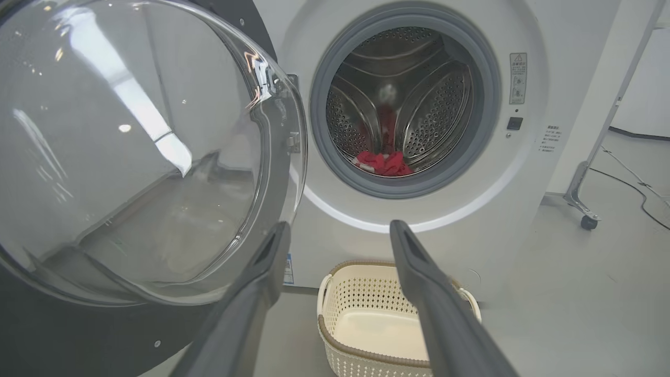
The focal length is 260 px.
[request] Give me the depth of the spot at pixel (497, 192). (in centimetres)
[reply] 48.9 cm
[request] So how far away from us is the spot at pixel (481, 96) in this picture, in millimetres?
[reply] 438 mm
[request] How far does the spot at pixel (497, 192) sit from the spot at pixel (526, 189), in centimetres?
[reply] 5.4 cm
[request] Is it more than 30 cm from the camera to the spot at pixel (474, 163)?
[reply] Yes
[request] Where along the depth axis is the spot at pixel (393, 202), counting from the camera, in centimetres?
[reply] 55.0 cm
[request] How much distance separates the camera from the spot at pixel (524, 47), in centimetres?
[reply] 38.1 cm
